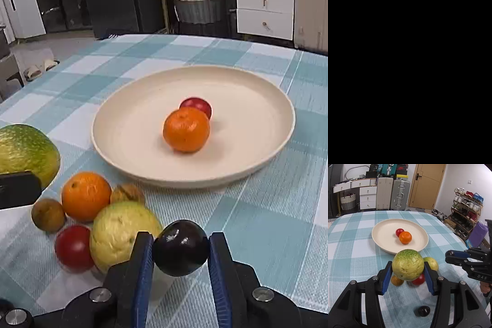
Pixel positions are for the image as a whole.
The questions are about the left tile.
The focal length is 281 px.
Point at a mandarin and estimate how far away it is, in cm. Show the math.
Position in the image: (186, 129)
Endpoints: (162, 130), (210, 130)
Span in pixels = 210 − 162 = 48 px
Real span ≈ 4.3 cm
Depth = focal length × real span / span in pixels = 281 × 4.3 / 48 = 25.2 cm
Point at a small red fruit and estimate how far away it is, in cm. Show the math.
Position in the image: (196, 104)
Endpoints: (184, 100), (212, 112)
Span in pixels = √((212 − 184)² + (112 − 100)²) = 30 px
Real span ≈ 3.1 cm
Depth = focal length × real span / span in pixels = 281 × 3.1 / 30 = 29.0 cm
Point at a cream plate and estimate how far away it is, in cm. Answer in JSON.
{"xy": [258, 91], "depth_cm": 31.7}
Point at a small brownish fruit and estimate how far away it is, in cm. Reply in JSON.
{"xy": [49, 215], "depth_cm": 20.6}
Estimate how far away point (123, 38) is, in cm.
59.0
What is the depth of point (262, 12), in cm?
147.4
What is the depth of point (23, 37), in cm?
283.2
